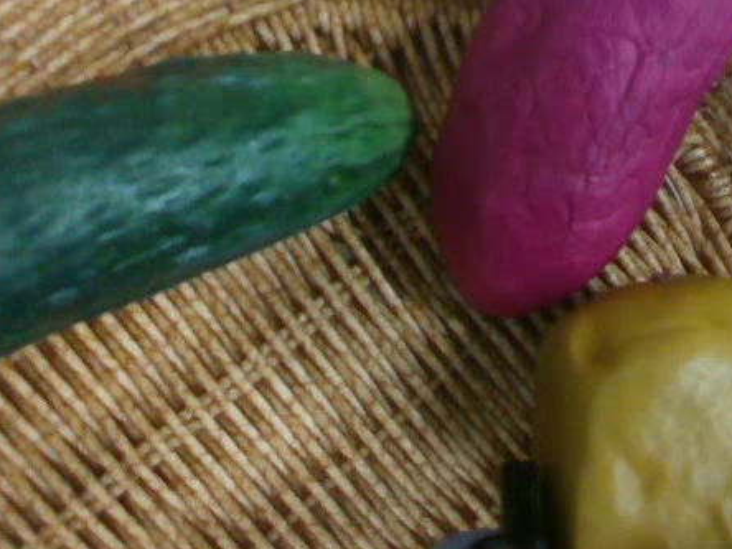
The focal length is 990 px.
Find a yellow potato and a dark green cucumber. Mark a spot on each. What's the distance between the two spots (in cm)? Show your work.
Yellow potato: pixel (694, 431), depth ≈ 16.5 cm
Dark green cucumber: pixel (168, 183), depth ≈ 16.8 cm
Gap across the image ≈ 9.7 cm
Depth gap = 16.8 − 16.5 = 0.3 cm
Total distance = √(gap across the image² + depth gap²) = √(9.7² + 0.3²) = 9.7 cm
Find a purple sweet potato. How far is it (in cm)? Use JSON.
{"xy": [595, 98], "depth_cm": 17.8}
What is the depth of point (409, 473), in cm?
22.1
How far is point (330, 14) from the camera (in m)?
0.22
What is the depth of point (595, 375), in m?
0.17
